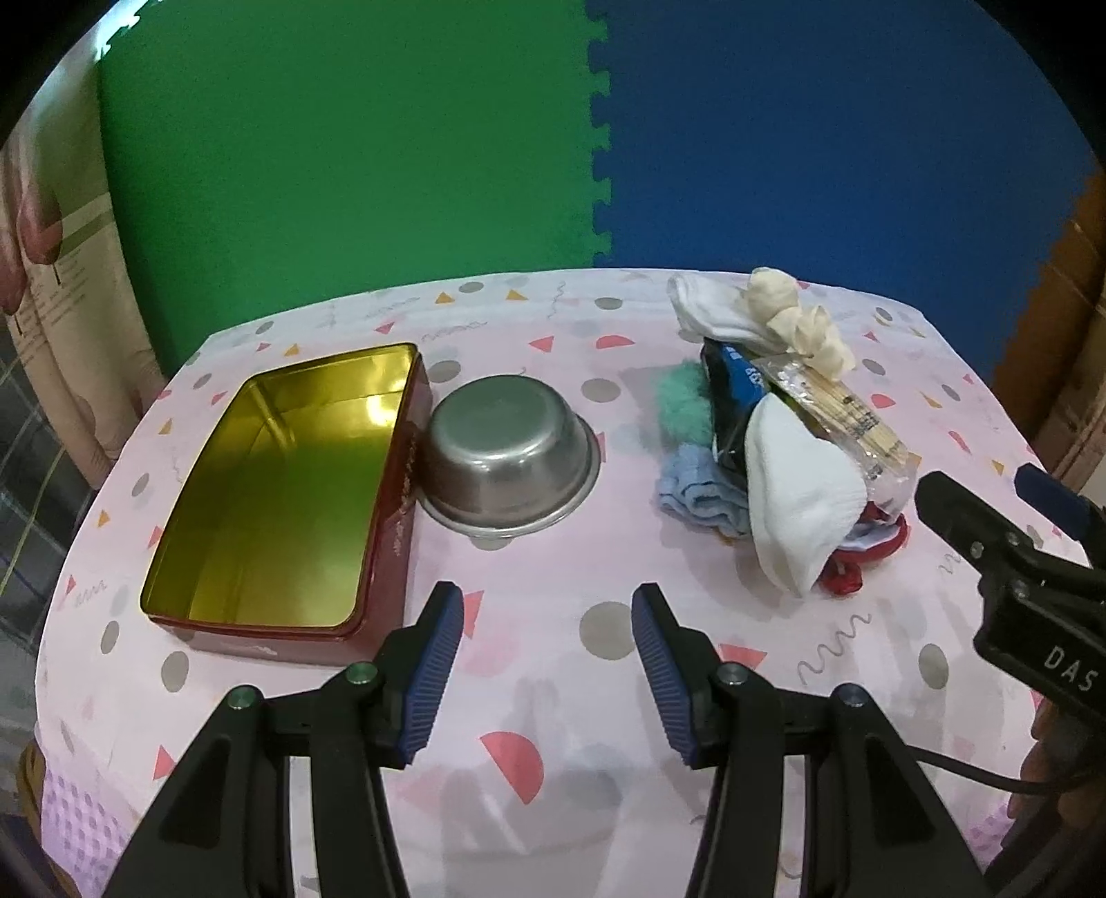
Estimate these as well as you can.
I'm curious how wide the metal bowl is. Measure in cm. 12.1 centimetres
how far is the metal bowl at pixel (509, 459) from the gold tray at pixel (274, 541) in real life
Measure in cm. 17.9 centimetres
